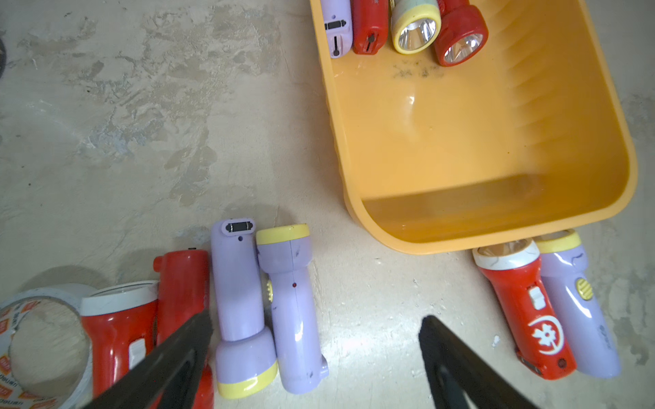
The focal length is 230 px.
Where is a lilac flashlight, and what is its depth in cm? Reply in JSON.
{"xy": [283, 243], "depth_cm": 17.5}
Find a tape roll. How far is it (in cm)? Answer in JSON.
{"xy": [67, 294], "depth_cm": 17.4}
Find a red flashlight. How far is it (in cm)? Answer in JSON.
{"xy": [462, 37], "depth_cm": 22.9}
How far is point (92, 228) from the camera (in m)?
0.20
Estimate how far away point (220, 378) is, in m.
0.16
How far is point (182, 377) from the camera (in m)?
0.08
